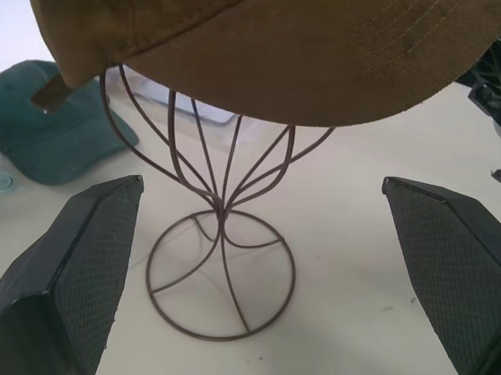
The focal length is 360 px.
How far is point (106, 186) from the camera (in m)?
0.087
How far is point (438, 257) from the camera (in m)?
0.078
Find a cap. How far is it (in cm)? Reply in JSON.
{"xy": [241, 16], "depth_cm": 13.8}
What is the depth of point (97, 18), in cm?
13.6
